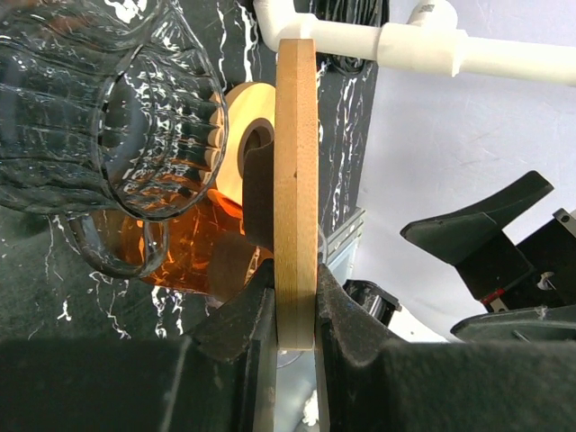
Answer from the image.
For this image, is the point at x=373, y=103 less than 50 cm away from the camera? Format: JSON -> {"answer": false}
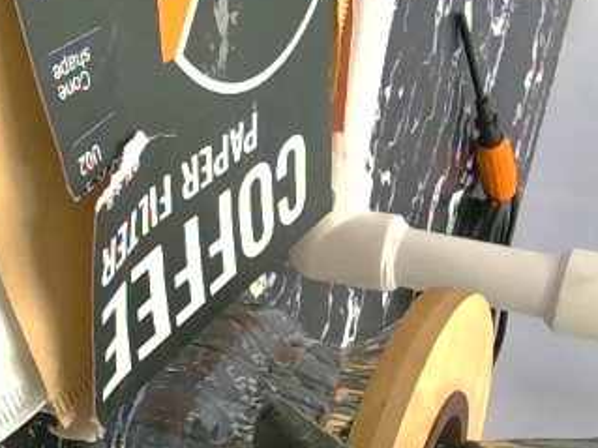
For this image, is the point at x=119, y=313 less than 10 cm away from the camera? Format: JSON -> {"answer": false}
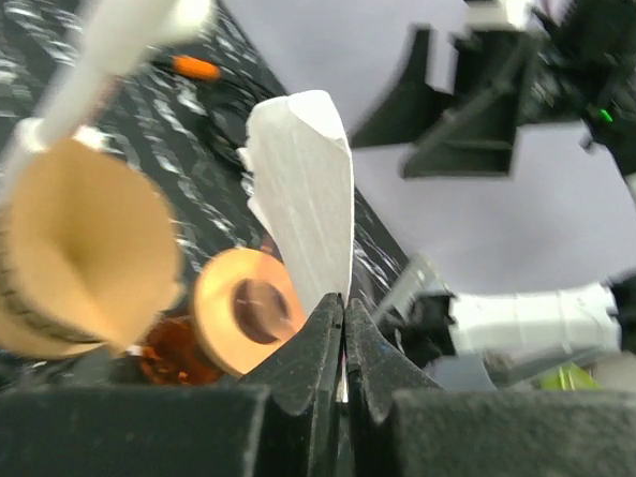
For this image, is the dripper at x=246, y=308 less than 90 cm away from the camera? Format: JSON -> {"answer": true}
